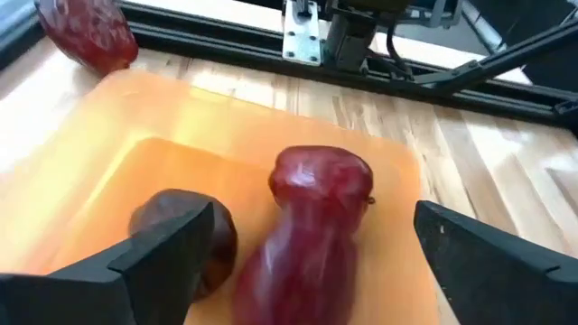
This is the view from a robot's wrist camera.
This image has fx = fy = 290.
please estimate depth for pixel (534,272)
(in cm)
About 6.0 cm
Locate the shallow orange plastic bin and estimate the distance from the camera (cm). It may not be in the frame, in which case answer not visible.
(172,117), 29.6 cm
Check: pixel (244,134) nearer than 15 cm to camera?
No
